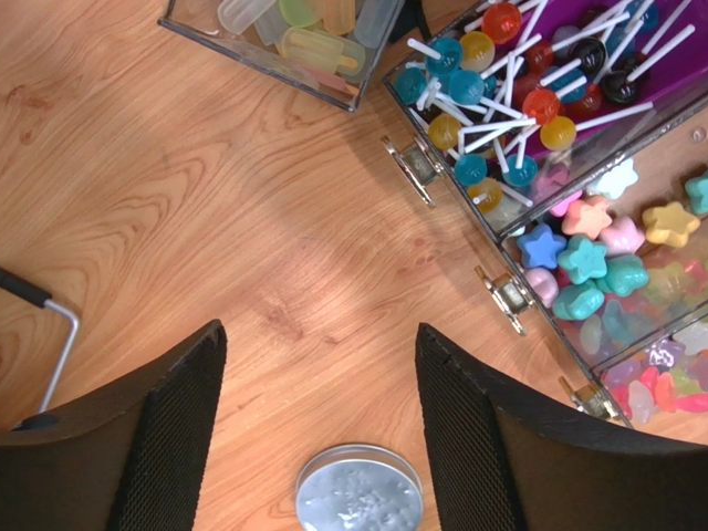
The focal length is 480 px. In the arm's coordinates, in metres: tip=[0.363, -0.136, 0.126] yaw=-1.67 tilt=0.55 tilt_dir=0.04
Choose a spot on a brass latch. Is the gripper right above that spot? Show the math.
Brass latch: at (510, 293)
Spot straight below the gripper: (339, 232)
Error right in the picture ≈ 0.083 m
Error up in the picture ≈ -0.016 m
Picture right, in the arm's axes = (cos(yaw), sin(yaw)) = (cos(-1.67), sin(-1.67)) = (-0.099, -0.995)
Picture up, in the arm's axes = (-sin(yaw), cos(yaw)) = (0.995, -0.099)
Move = error right * picture right + error up * picture up = 0.083 * (-0.099, -0.995) + (-0.016) * (0.995, -0.099) = (-0.024, -0.081) m
Target = tip + move = (0.363, -0.136) + (-0.024, -0.081) = (0.339, -0.217) m
Distance to move = sqrt((-0.024)^2 + (-0.081)^2) = 0.084 m
Lined up (within 0.02 m)? 0.084 >= 0.02, so no
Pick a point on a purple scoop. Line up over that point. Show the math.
Purple scoop: at (679, 66)
Spot straight below the gripper: (339, 232)
Error right in the picture ≈ 0.144 m
Error up in the picture ≈ 0.085 m
Picture right, in the arm's axes = (cos(yaw), sin(yaw)) = (cos(-1.67), sin(-1.67)) = (-0.099, -0.995)
Picture up, in the arm's axes = (-sin(yaw), cos(yaw)) = (0.995, -0.099)
Move = error right * picture right + error up * picture up = 0.144 * (-0.099, -0.995) + 0.085 * (0.995, -0.099) = (0.070, -0.152) m
Target = tip + move = (0.363, -0.136) + (0.070, -0.152) = (0.433, -0.288) m
Distance to move = sqrt(0.070^2 + (-0.152)^2) = 0.167 m
Lined up before the move (within 0.02 m)? 0.167 >= 0.02, so no
